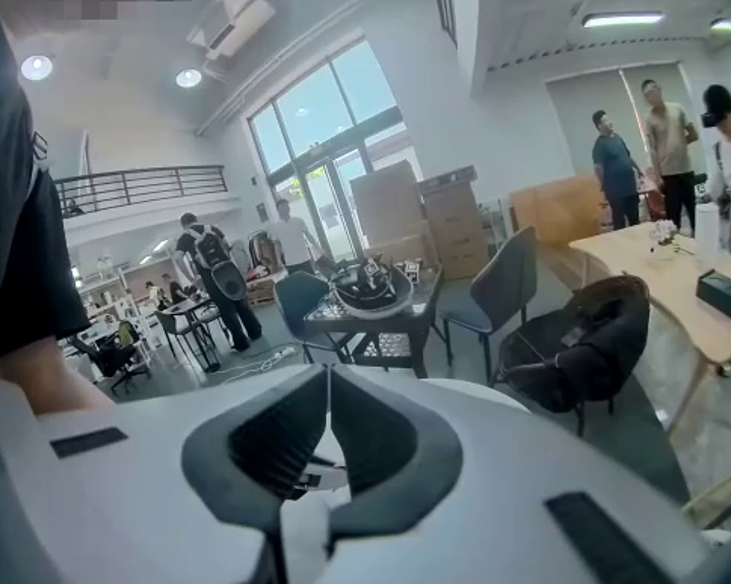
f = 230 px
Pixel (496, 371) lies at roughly 32.1in from the camera.
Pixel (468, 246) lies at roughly 96.2in from the camera.
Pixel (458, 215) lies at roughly 92.2in from the camera.
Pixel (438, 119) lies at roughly 110.4in from the camera.
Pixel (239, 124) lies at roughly 152.7in from the camera.
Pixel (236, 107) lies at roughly 140.4in from the camera.
